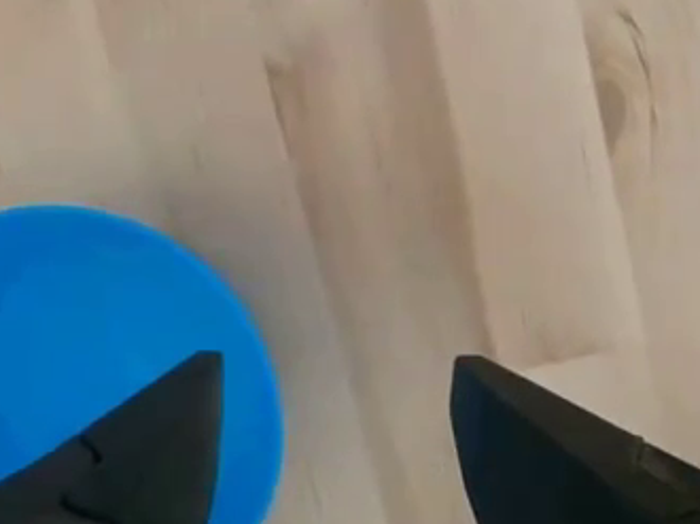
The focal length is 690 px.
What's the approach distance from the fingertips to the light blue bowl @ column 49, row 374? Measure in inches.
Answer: ~4.4 inches
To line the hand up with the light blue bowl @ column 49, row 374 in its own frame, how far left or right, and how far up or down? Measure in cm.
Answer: left: 9.3 centimeters, then down: 6.5 centimeters
